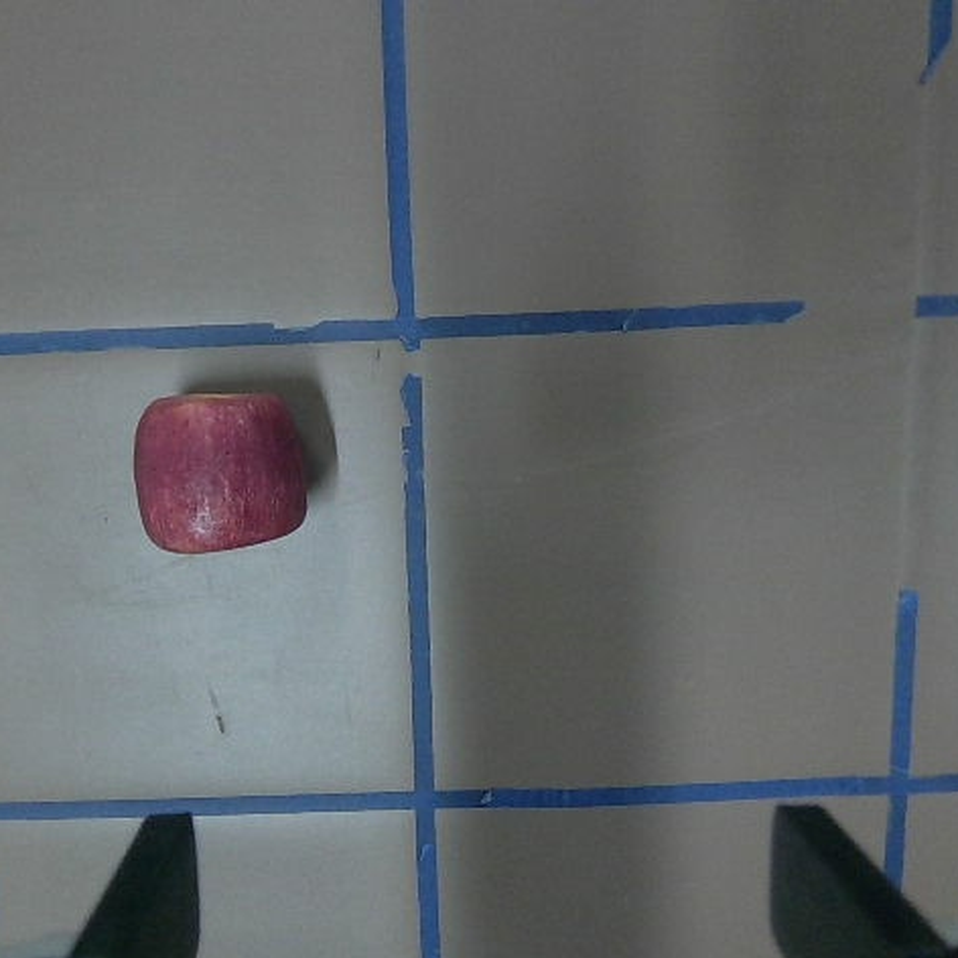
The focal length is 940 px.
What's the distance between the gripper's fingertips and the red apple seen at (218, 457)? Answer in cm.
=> Roughly 25.0 centimeters.
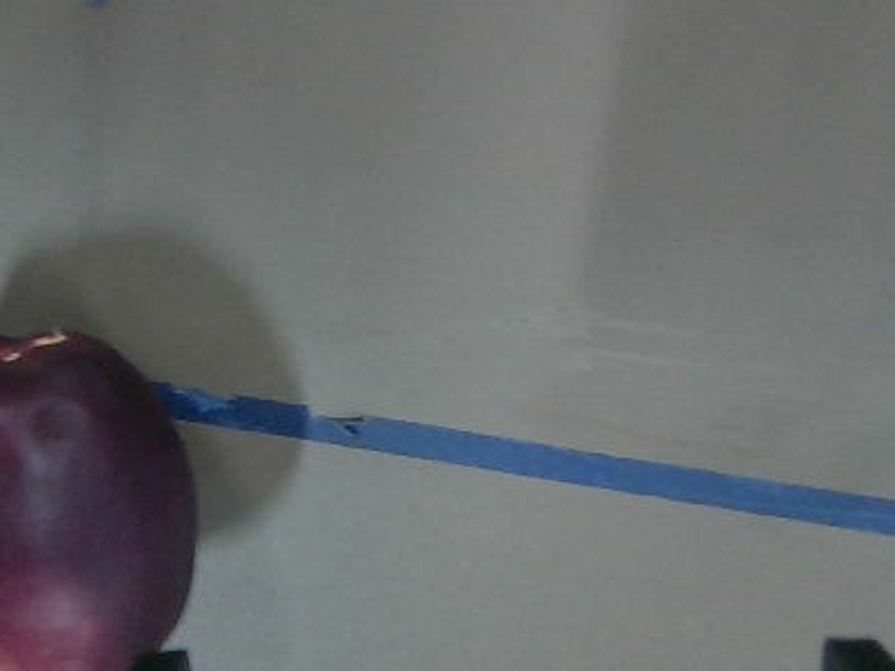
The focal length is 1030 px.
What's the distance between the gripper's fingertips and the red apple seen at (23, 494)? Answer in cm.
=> Roughly 11.7 centimeters.
